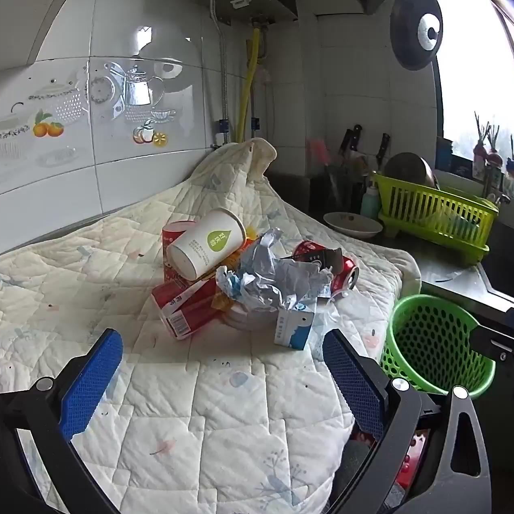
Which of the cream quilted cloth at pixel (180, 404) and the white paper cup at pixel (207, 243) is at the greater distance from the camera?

The white paper cup

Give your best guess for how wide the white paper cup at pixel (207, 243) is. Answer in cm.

Approximately 6.1 centimetres

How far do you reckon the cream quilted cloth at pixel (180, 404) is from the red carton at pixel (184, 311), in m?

Approximately 0.110 metres

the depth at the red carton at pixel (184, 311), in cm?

Approximately 29.0 centimetres

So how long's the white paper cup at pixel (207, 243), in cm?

Approximately 10.2 centimetres

